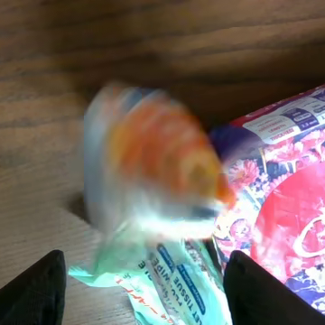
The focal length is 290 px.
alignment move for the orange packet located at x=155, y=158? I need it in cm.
Right by 0.7 centimeters; up by 1.0 centimeters
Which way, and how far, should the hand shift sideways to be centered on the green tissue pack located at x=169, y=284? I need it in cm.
Right by 1.3 centimeters
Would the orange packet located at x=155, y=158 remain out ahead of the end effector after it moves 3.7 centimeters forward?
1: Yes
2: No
1: Yes
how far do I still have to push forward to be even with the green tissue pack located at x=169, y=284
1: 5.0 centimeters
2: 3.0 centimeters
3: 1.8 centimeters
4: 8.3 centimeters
2: 3.0 centimeters
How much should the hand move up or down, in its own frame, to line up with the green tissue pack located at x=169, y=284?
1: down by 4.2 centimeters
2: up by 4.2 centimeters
1: down by 4.2 centimeters
